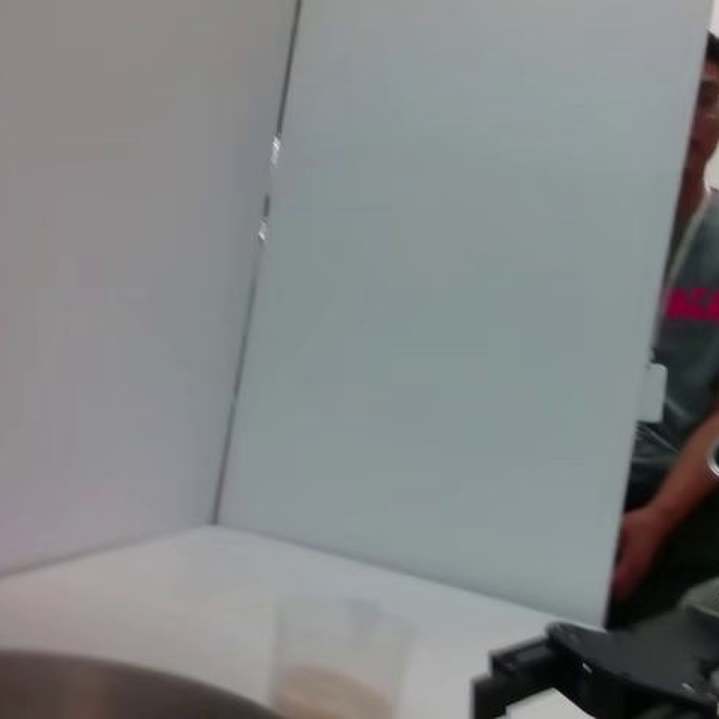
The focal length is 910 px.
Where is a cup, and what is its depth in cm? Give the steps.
Position in the image: (340, 655)
Edge pixels: (274, 656), (406, 662)
Apparent size = √((406 - 274)² + (662 - 656)²) = 132 px
Actual size ≈ 6.2 cm
Distance = focal length × actual size / apparent size = 910 × 6.2 / 132 = 42.7 cm
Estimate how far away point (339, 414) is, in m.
0.907
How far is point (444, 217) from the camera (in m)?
0.874
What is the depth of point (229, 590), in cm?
73.3
